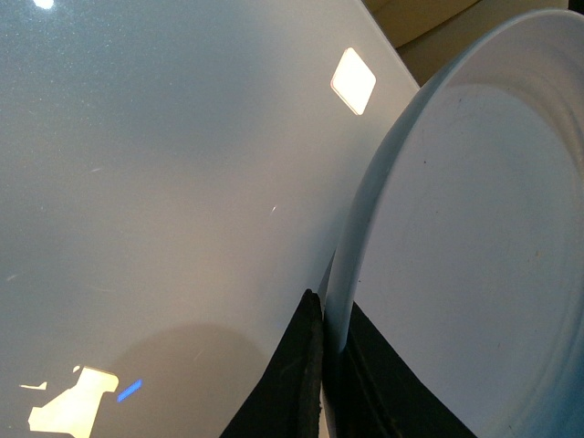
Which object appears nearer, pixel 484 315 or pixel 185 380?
pixel 484 315

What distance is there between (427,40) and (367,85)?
316 mm

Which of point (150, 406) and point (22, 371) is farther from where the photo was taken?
point (150, 406)

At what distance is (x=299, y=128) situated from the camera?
0.440 meters

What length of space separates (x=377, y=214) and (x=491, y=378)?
132 millimetres

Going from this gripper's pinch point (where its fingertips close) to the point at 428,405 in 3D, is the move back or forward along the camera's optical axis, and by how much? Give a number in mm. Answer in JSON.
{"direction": "back", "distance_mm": 39}

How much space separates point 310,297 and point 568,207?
158 mm

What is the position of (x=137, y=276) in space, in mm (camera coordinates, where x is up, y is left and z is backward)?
(-46, 135, -318)

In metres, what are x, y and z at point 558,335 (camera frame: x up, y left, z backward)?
(-0.057, -0.137, -0.185)

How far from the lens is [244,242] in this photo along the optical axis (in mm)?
386

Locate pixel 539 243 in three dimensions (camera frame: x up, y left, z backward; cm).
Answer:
(-0.9, -11.7, -17.0)

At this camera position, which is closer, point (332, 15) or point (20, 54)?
point (20, 54)

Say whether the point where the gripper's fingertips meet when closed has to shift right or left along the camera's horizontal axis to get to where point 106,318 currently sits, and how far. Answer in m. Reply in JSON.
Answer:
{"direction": "left", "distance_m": 0.163}

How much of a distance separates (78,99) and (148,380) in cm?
24.4

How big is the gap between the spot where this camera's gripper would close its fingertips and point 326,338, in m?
0.020

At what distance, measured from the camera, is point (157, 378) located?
0.325m

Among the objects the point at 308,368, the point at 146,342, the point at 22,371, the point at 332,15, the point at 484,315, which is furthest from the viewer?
the point at 332,15

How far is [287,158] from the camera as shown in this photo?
42.8 centimetres

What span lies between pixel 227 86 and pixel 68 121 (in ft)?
0.515

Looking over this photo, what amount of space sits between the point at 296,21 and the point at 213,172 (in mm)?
221

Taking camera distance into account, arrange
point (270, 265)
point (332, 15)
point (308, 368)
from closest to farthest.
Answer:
point (308, 368)
point (270, 265)
point (332, 15)

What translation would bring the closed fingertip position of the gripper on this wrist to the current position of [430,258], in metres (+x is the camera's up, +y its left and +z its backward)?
(0.009, -0.041, -0.028)

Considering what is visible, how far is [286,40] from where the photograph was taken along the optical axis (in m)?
0.427

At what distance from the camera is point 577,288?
0.188 metres

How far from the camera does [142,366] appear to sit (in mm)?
318

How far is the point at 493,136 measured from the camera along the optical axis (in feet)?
0.461

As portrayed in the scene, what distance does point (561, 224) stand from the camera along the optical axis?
176 mm
